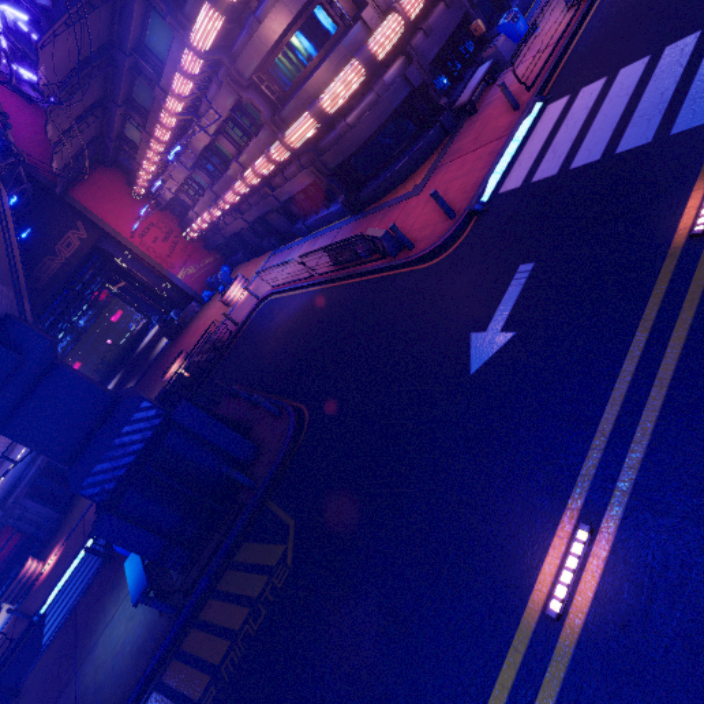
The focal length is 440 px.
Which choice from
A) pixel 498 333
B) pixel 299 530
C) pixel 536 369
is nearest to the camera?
pixel 536 369

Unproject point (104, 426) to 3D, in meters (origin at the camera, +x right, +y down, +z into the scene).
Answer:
(-6.75, 2.01, 11.47)

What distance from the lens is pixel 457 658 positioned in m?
5.98

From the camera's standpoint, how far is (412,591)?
702 centimetres

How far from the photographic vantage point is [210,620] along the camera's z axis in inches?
399

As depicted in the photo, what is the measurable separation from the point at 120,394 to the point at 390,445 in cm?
829

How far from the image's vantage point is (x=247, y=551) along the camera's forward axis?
10747 mm

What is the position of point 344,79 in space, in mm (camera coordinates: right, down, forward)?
(-310, -9801, 15588)

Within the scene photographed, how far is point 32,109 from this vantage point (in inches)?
1141

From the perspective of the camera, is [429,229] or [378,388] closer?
[378,388]

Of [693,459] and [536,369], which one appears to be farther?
[536,369]

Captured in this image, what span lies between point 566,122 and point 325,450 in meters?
11.1

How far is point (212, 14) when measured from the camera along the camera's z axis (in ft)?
47.6

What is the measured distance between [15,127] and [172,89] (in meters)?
18.7

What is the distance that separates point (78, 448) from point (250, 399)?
548 centimetres

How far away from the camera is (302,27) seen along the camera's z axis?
51.6 feet

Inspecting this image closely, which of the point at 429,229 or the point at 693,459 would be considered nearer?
the point at 693,459

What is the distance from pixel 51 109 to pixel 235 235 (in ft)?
45.5

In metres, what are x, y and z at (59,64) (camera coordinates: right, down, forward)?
(-11.60, -11.37, 16.41)

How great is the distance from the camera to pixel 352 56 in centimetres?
1545

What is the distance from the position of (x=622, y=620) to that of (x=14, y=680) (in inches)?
874

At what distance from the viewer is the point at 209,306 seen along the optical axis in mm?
33696

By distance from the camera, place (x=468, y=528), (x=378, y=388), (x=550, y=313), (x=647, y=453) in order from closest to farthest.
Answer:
1. (x=647, y=453)
2. (x=468, y=528)
3. (x=550, y=313)
4. (x=378, y=388)
